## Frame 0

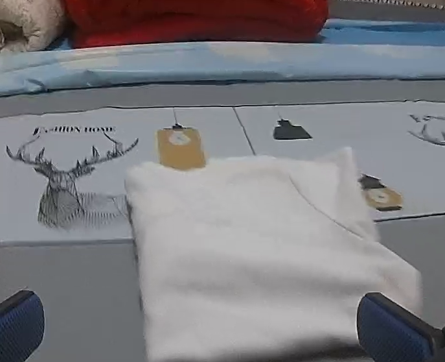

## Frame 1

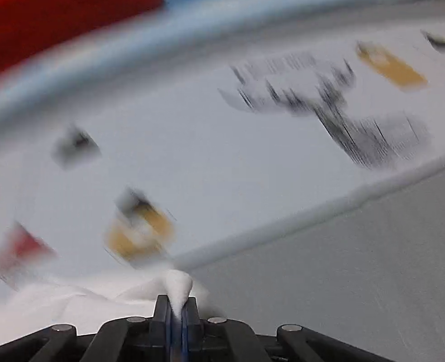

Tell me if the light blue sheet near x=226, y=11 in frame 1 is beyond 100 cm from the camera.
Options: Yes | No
No
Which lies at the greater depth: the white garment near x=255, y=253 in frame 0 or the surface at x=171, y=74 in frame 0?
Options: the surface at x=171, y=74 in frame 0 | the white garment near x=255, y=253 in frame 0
the surface at x=171, y=74 in frame 0
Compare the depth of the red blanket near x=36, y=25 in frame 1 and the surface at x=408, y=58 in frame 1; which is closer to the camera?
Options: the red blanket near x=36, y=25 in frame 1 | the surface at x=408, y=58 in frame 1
the surface at x=408, y=58 in frame 1
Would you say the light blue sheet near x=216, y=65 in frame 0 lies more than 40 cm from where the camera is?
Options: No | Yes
Yes
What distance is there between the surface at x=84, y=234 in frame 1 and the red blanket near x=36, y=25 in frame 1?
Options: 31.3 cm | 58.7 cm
58.7 cm
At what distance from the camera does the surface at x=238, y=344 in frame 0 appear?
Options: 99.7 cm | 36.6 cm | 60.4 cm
36.6 cm
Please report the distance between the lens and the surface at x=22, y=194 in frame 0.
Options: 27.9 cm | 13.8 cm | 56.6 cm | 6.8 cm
56.6 cm
